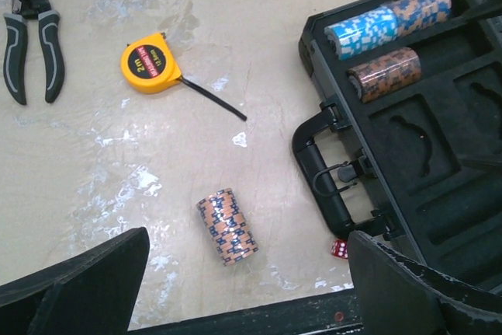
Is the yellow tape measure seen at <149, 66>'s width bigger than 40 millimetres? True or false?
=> true
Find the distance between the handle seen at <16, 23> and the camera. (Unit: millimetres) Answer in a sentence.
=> Relative to the camera, the handle seen at <16, 23> sits at a depth of 360 millimetres.
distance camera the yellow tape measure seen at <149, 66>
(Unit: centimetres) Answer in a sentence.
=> The distance from the camera to the yellow tape measure seen at <149, 66> is 35.7 centimetres.
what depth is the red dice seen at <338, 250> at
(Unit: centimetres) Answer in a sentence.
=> Along the camera's viewing axis, the red dice seen at <338, 250> is 35.0 centimetres out.
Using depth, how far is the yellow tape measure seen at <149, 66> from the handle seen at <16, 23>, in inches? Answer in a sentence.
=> The distance separating the yellow tape measure seen at <149, 66> and the handle seen at <16, 23> is roughly 6.1 inches.
